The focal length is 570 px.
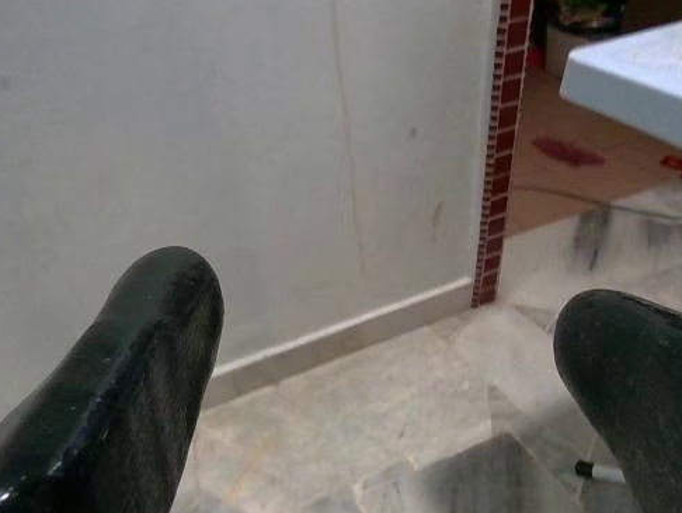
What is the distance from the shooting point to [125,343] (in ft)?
0.231

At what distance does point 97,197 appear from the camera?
2.786 ft

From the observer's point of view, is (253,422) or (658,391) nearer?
(658,391)

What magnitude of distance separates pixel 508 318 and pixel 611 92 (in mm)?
807

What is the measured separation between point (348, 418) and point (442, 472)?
0.677ft

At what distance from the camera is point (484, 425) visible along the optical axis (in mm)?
1050

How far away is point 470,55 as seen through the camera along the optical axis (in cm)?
98.3

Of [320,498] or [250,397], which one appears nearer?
[320,498]

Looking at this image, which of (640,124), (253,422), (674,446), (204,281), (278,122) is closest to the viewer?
(674,446)

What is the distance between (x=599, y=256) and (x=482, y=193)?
48.9cm

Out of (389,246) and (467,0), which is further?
(389,246)

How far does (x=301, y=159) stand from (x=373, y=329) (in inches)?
17.05

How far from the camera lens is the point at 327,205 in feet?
3.340

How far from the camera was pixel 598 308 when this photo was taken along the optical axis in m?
0.097

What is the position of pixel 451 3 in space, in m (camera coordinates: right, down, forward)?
(0.179, -0.409, 0.923)

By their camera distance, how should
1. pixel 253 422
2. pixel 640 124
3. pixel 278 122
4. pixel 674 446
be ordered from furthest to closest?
pixel 253 422
pixel 278 122
pixel 640 124
pixel 674 446

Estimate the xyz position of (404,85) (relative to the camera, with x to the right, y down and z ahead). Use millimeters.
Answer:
(108, -287, 961)

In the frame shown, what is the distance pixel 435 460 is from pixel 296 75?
69.2 cm

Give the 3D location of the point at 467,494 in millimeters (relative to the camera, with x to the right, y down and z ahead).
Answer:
(215, 402, 947)

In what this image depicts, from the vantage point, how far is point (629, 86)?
0.507 meters

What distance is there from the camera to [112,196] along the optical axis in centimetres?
85.7

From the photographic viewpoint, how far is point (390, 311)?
120.8 centimetres

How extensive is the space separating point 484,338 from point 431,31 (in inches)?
25.13
